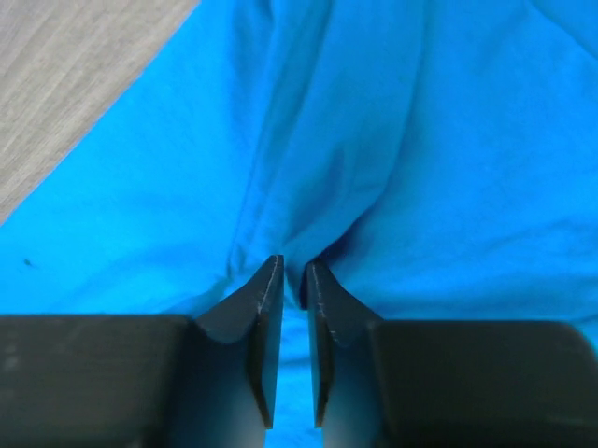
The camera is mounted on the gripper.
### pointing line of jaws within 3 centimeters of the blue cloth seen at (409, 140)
no

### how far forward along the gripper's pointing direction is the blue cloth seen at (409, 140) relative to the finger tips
3.0 centimeters

